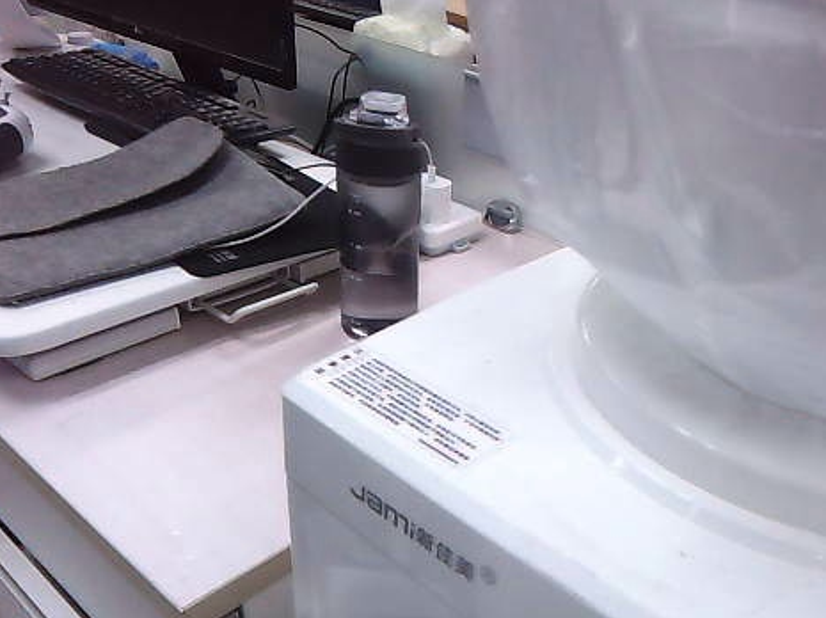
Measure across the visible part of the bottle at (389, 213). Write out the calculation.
Actual size ≈ 6.5 cm
Opposite edges: (341, 215), (419, 212)
Size in the image = sqrt((419 - 341)^2 + (215 - 212)^2) = 78 px
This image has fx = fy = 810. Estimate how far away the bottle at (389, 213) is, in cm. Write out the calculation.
Depth = focal length * actual size / size in the image = 810 * 6.5 / 78 = 67.5 cm
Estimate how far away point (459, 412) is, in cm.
29.0
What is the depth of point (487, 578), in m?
0.254
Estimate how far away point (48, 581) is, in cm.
70.5
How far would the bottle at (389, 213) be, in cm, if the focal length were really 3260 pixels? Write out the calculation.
Depth = focal length * actual size / size in the image = 3260 * 6.5 / 78 = 271.7 cm
